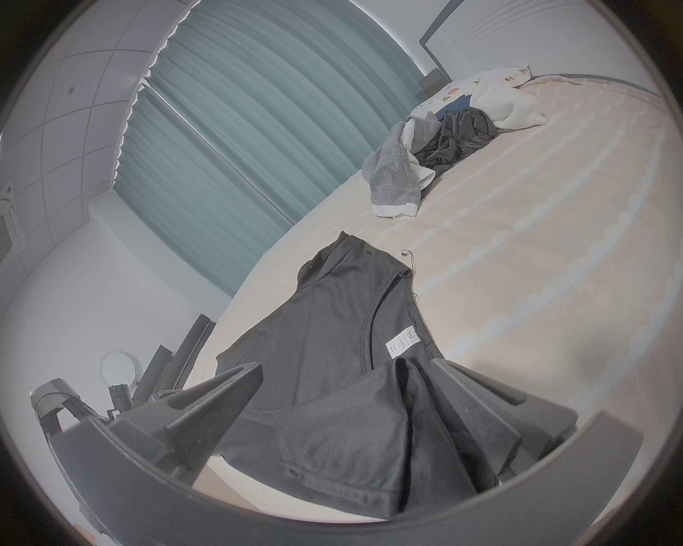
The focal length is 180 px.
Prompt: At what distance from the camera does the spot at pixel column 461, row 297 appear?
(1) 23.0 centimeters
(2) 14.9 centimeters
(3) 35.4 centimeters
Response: 2

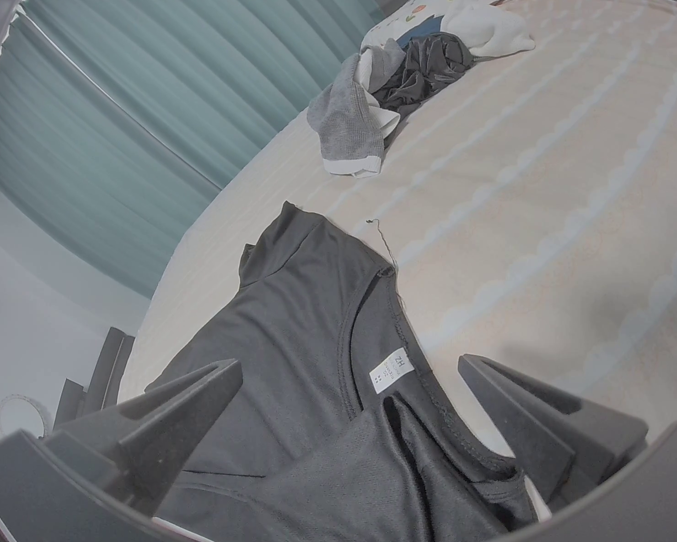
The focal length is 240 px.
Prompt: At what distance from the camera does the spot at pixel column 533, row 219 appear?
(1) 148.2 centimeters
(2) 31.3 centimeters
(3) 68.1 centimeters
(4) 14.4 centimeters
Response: 4

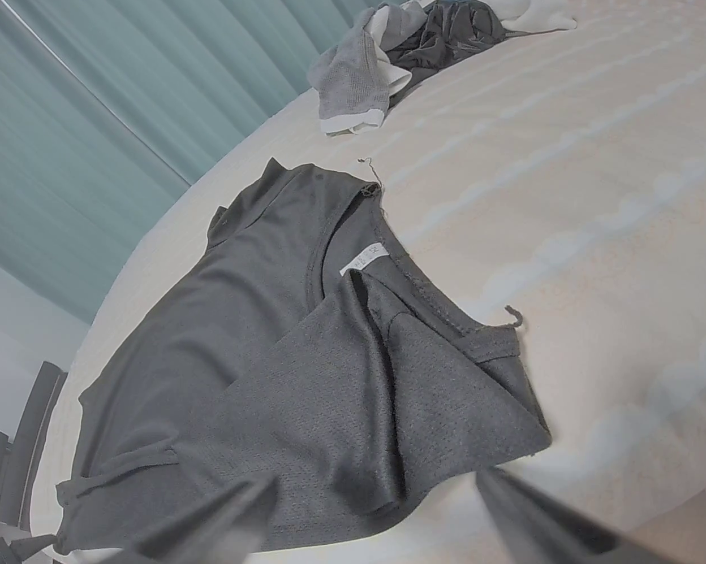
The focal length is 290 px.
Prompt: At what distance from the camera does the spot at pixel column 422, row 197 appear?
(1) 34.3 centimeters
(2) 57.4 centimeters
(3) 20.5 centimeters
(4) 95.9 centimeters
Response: 3

